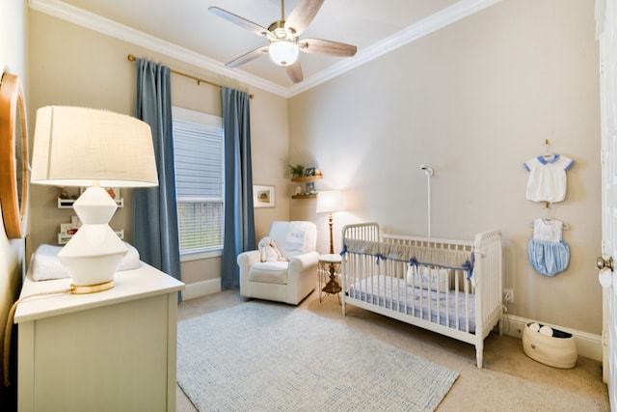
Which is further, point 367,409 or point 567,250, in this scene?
point 567,250

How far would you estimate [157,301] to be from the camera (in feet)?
3.39

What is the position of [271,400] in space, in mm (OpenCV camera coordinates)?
(-211, 1107, 1546)

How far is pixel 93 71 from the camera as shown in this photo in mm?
2674

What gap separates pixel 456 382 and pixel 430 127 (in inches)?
85.6

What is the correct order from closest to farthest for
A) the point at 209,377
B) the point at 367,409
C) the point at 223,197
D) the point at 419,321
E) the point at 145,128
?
the point at 145,128, the point at 367,409, the point at 209,377, the point at 419,321, the point at 223,197

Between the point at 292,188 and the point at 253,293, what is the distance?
1.84 meters

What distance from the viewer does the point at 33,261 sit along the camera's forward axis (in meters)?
1.40

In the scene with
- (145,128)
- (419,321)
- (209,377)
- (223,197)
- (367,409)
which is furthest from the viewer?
(223,197)

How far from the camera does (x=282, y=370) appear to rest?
5.99 ft

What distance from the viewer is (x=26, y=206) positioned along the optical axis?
4.55 feet

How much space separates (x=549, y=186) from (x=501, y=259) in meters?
0.65

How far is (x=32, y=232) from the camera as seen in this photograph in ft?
7.77

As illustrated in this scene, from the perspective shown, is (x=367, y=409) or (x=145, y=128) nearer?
(x=145, y=128)

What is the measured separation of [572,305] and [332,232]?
7.51ft

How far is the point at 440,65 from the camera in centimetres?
266

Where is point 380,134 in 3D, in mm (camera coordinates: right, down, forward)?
(834, -829, 3160)

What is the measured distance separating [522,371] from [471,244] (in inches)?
37.3

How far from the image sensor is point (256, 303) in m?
3.05

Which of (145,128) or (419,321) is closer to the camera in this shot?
(145,128)

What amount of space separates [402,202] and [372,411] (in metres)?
2.01

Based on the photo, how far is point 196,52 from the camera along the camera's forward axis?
3.29 m

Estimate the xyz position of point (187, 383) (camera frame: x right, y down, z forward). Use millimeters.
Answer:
(-757, 1111, 1703)
